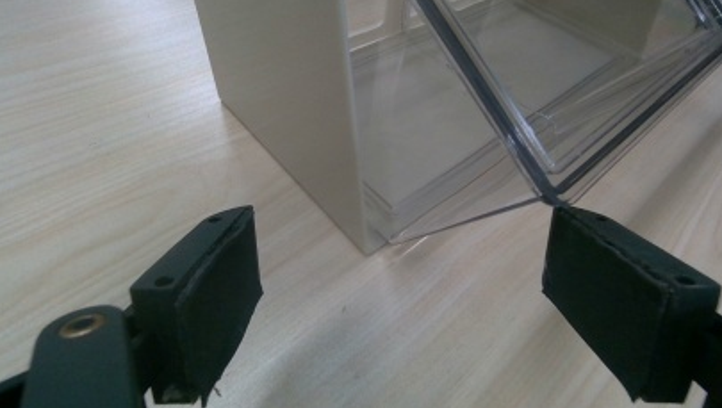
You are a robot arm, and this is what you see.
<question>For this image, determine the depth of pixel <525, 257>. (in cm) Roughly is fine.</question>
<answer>17 cm.</answer>
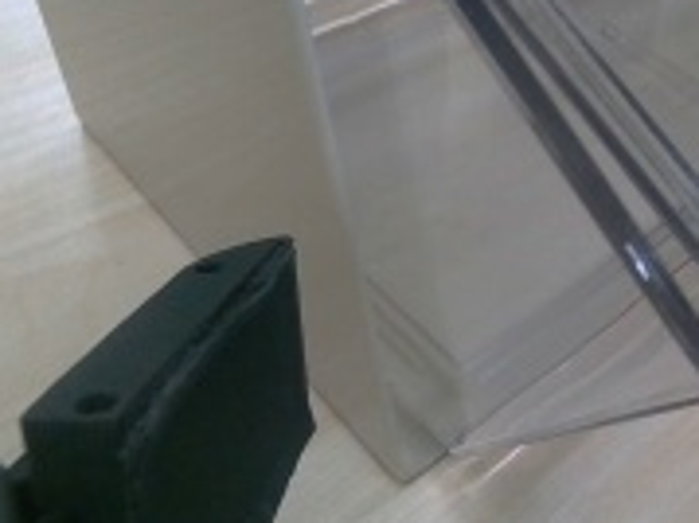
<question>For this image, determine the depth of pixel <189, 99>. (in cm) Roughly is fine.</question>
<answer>15 cm.</answer>
